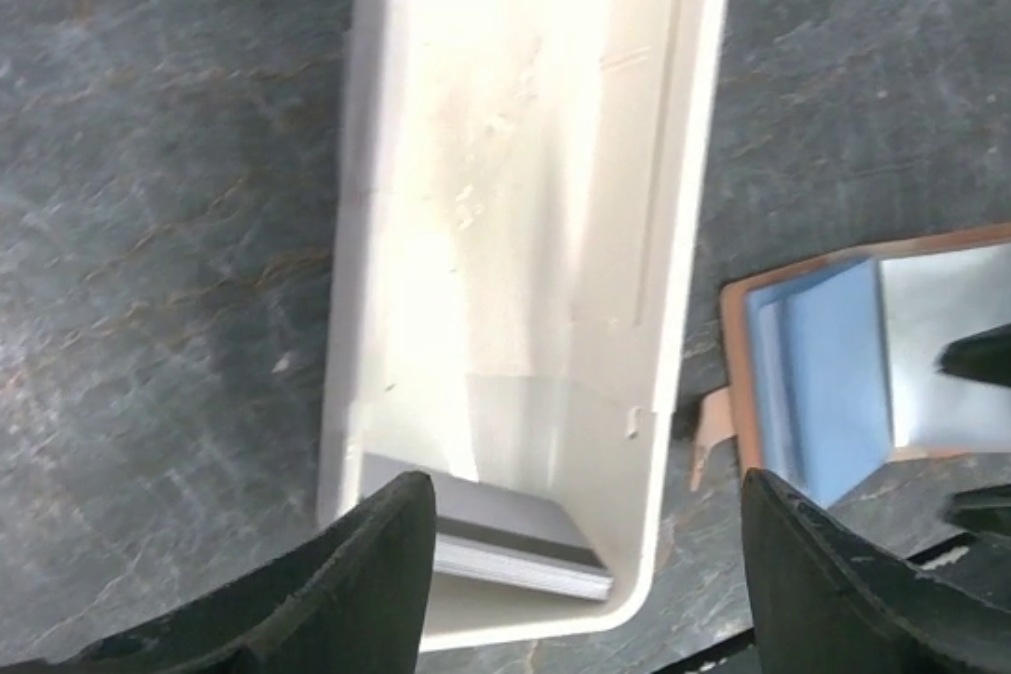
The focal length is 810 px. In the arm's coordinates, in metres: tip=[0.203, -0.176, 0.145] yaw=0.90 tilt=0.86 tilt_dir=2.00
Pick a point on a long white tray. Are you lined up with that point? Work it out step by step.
Long white tray: pixel (535, 43)
Spot straight below the gripper: (401, 391)
Error right in the picture ≈ 0.049 m
Error up in the picture ≈ 0.114 m
Picture right, in the arm's axes = (cos(yaw), sin(yaw)) = (cos(0.90), sin(0.90)) = (0.622, 0.783)
Picture up, in the arm's axes = (-sin(yaw), cos(yaw)) = (-0.783, 0.622)
Move = error right × picture right + error up × picture up = 0.049 × (0.622, 0.783) + 0.114 × (-0.783, 0.622) = (-0.059, 0.109) m
New position = tip + move = (0.203, -0.176) + (-0.059, 0.109) = (0.144, -0.067) m
Distance to move = √((-0.059)² + 0.109²) = 0.124 m
Lined up (within 0.02 m)? 0.124 ≥ 0.02, so no
